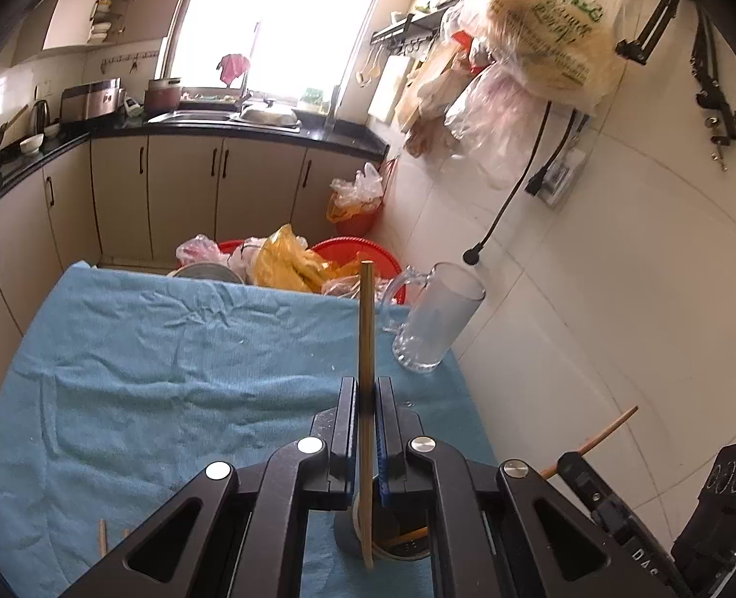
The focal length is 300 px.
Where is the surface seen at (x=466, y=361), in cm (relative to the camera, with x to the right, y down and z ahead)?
(21.5, 13.6, 62.0)

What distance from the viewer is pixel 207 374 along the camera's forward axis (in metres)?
0.315

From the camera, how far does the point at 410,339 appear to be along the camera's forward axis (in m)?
0.421

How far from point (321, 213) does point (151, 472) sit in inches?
50.29

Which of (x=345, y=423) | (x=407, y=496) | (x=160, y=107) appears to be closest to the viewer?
(x=407, y=496)

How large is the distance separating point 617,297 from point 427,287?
281mm

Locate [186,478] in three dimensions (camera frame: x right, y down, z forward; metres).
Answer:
(-0.181, 0.176, 0.216)

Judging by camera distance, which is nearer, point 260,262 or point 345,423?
point 345,423

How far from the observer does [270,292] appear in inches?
18.02

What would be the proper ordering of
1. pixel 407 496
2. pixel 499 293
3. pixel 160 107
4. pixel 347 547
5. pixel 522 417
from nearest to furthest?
pixel 407 496 → pixel 347 547 → pixel 522 417 → pixel 499 293 → pixel 160 107

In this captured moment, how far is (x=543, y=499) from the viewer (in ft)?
0.166

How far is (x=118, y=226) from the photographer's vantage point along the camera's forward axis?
1.089 metres

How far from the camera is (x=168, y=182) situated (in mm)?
1054

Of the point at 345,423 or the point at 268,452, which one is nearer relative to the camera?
the point at 345,423

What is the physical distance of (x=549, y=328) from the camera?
0.426 metres

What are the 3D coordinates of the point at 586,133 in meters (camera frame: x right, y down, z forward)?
(0.365, -0.280, 0.342)

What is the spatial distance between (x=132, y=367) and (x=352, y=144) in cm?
124.7

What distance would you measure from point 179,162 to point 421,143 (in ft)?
3.291

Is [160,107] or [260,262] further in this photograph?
[160,107]

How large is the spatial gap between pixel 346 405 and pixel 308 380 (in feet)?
0.910

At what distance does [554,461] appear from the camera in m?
0.358

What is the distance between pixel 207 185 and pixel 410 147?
2.917 ft

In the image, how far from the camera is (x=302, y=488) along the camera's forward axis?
0.063 m
